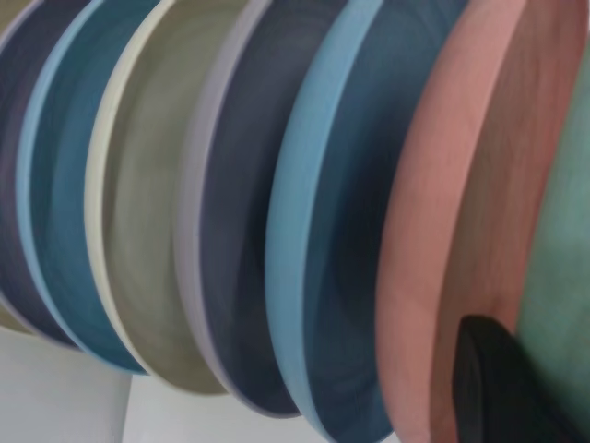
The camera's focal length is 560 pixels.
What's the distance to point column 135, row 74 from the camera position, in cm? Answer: approx. 19.0 centimeters
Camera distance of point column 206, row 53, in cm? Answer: approx. 22.7 centimeters
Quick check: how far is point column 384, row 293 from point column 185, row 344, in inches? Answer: approx. 4.6 inches
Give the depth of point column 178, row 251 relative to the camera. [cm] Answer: approx. 17.7 centimeters
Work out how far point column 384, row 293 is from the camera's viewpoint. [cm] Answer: approx. 14.6 centimeters
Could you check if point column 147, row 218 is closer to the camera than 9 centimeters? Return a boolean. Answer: false
